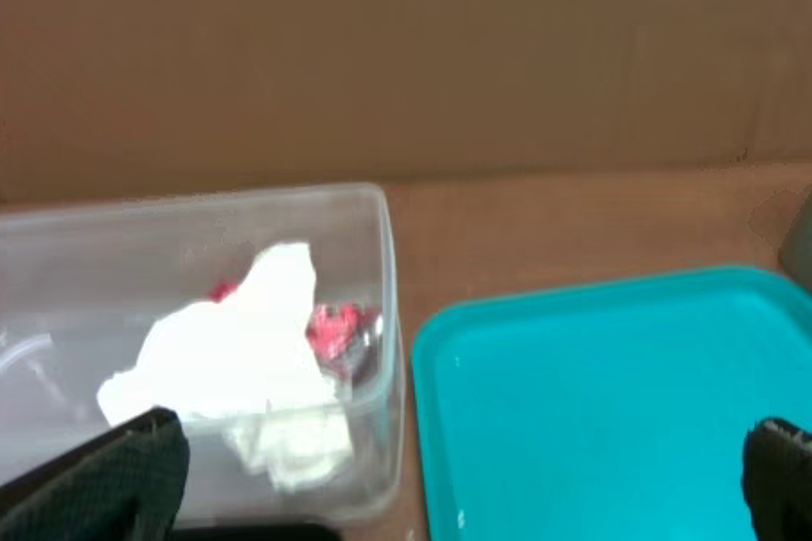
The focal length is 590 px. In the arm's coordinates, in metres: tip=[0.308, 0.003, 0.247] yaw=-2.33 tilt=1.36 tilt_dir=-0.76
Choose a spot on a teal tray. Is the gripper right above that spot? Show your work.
Teal tray: pixel (597, 387)
Going straight down, the gripper lands: below the picture
Offset right in the picture: about 0.086 m
Offset up in the picture: about 0.196 m
Picture right, in the arm's axes = (cos(yaw), sin(yaw)) = (cos(-2.33), sin(-2.33)) = (-0.688, -0.725)
Picture up, in the arm's axes = (-sin(yaw), cos(yaw)) = (0.725, -0.688)
Move = offset right * picture right + offset up * picture up = 0.086 * (-0.688, -0.725) + 0.196 * (0.725, -0.688) = (0.083, -0.197) m
Target = tip + move = (0.308, 0.003) + (0.083, -0.197) = (0.391, -0.194) m
Length of the move = sqrt(0.083^2 + (-0.197)^2) = 0.214 m
Lined up (within 0.02 m)? 0.214 >= 0.02, so no
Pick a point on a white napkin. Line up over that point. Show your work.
White napkin: pixel (225, 365)
Going straight down, the gripper lands: below the picture
Offset right in the picture: about -0.157 m
Offset up in the picture: about 0.187 m
Picture right, in the arm's axes = (cos(yaw), sin(yaw)) = (cos(-2.33), sin(-2.33)) = (-0.688, -0.725)
Picture up, in the arm's axes = (-sin(yaw), cos(yaw)) = (0.725, -0.688)
Move = offset right * picture right + offset up * picture up = -0.157 * (-0.688, -0.725) + 0.187 * (0.725, -0.688) = (0.244, -0.015) m
Target = tip + move = (0.308, 0.003) + (0.244, -0.015) = (0.552, -0.012) m
Length of the move = sqrt(0.244^2 + (-0.015)^2) = 0.244 m
Lined up before moving (within 0.02 m)? 0.244 >= 0.02, so no
